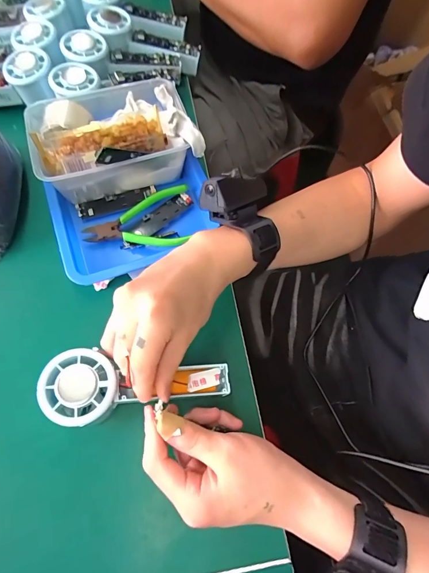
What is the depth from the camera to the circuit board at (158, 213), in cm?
38.1
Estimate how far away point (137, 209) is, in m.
0.363
